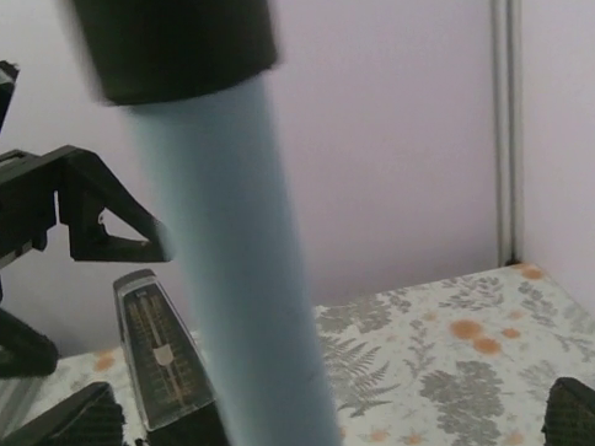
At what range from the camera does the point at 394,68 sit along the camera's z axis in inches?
27.35

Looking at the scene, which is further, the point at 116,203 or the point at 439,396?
the point at 439,396

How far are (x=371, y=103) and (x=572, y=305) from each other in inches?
14.61

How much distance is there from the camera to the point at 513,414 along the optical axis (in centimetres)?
51.8

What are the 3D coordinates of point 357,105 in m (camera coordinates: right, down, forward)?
(0.081, -0.159, 0.710)

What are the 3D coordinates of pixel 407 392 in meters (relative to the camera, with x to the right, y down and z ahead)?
(0.122, 0.187, 0.573)

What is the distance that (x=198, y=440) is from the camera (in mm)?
524

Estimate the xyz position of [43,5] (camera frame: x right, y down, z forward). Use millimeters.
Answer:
(-297, -256, 635)

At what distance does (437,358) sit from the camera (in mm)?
614

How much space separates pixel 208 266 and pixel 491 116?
72.9 centimetres

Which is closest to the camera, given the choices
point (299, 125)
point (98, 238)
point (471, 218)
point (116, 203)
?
point (116, 203)

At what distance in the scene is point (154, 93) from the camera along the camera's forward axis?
7.0 cm

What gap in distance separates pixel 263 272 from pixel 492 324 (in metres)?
0.635

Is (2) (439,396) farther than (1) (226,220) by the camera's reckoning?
Yes

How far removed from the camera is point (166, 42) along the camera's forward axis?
68 millimetres

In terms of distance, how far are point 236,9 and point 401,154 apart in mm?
694

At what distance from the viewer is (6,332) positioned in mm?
212

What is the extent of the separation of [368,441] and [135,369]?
23.7 centimetres

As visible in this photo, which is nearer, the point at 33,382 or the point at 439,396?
the point at 439,396

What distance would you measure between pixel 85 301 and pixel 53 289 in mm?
47

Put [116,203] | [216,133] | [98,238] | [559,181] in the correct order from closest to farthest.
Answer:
1. [216,133]
2. [116,203]
3. [98,238]
4. [559,181]

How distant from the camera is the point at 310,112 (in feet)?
2.325

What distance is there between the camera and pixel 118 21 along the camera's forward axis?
0.068 meters
